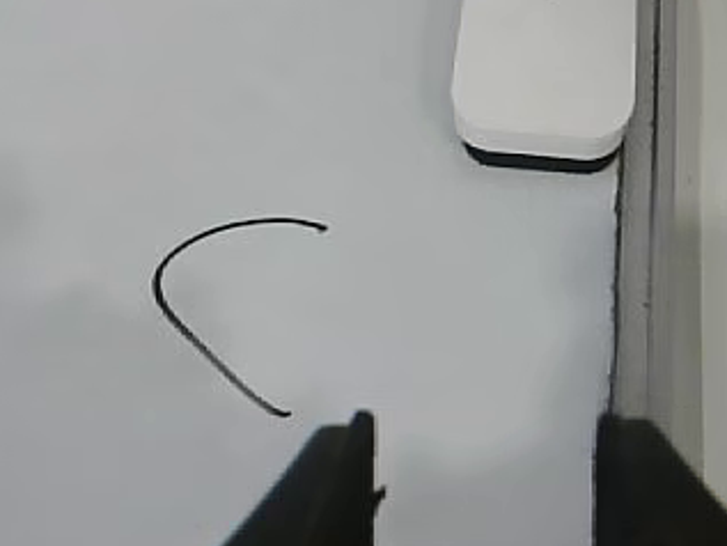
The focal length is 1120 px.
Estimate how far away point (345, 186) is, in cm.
38.1
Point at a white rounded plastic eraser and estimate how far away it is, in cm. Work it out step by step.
Pixel: (549, 8)
Endpoints: (462, 14), (636, 29)
Apparent size = √((636 - 462)² + (29 - 14)²) = 175 px
True size ≈ 6.1 cm
Distance from the camera = focal length · true size / apparent size = 1120 · 6.1 / 175 = 39.0 cm
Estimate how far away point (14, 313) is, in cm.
34.7
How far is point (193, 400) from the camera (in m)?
0.331
